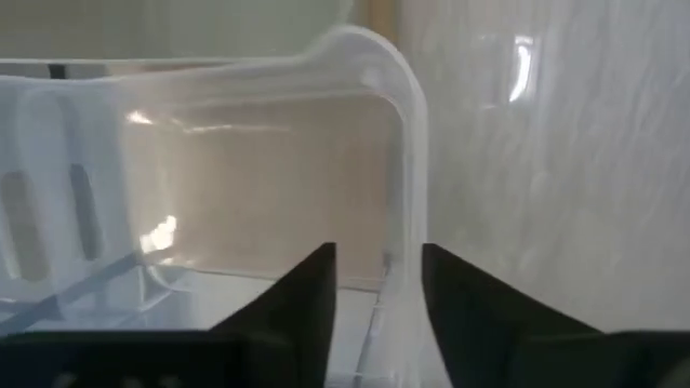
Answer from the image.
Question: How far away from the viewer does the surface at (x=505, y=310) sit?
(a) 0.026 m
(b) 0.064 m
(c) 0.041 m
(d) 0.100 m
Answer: b

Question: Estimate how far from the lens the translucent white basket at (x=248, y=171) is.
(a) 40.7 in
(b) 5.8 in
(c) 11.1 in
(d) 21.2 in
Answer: c

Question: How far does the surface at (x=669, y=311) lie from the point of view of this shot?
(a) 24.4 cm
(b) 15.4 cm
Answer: a

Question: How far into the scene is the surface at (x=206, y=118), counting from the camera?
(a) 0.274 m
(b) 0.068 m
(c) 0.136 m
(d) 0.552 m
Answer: a

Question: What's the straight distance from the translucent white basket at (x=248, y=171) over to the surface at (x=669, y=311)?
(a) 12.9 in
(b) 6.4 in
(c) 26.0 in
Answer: a

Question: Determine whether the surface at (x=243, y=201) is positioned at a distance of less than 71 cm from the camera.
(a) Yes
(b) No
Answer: a

